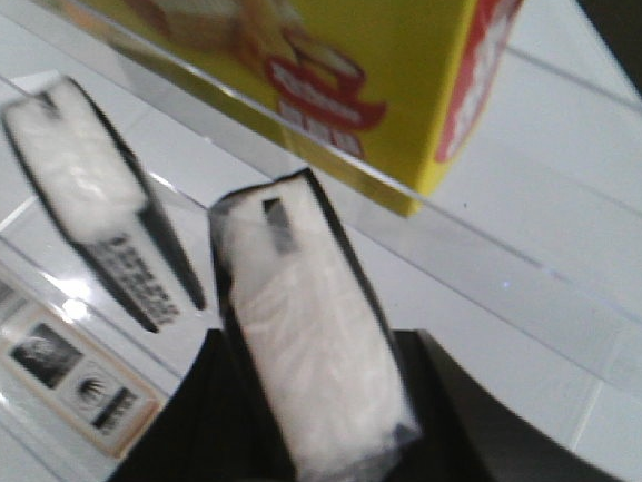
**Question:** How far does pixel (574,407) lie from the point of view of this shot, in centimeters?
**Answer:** 27.6 centimeters.

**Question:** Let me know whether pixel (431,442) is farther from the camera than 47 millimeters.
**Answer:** Yes.

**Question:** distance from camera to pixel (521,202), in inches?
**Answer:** 13.2 inches.

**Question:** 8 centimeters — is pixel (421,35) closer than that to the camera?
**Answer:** No.

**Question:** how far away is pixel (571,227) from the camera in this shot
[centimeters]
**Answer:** 32.8 centimeters.

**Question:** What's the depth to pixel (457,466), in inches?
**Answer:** 3.3 inches.

